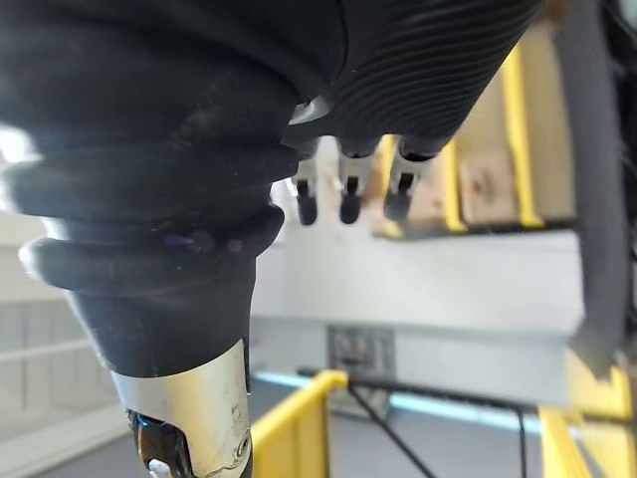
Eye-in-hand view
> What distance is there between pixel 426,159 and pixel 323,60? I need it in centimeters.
Around 8.2 cm.
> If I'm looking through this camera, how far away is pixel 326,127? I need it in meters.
Around 0.090 m.
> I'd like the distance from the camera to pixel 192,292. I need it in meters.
Around 0.063 m.
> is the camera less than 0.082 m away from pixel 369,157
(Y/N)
N.
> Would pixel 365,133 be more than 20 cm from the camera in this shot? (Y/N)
N.
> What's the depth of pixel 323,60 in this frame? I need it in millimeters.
Around 60 mm.
